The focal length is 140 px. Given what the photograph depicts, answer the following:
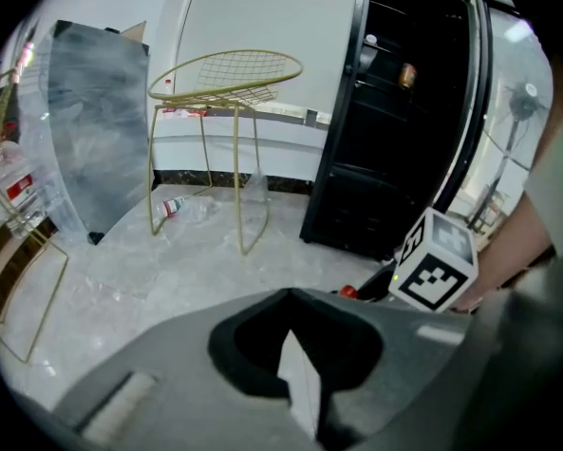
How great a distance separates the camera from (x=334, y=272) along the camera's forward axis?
45.4 cm

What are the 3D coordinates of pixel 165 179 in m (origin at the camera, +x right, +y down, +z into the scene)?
(-0.719, -0.275, 0.734)

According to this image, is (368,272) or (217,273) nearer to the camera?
(217,273)

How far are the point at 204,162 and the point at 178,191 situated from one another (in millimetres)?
221

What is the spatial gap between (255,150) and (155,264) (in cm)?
65.6

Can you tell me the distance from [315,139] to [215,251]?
69.5 cm

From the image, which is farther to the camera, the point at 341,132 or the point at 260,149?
the point at 260,149

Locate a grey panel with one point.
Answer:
(99, 120)

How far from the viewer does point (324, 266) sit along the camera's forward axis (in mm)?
468

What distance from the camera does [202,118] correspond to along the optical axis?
55.4 cm

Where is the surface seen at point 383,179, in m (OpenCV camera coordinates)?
(0.422, -0.187, 0.506)

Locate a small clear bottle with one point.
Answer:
[171,207]

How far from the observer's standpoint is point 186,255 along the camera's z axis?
41.4 centimetres

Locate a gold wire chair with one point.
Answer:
(226, 77)

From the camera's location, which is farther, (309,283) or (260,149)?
(260,149)

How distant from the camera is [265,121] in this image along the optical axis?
59.5 cm

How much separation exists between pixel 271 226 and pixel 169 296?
0.424 meters

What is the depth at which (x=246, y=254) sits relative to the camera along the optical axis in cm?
46.0

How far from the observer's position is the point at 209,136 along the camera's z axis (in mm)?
621

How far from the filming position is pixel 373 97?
0.368 meters
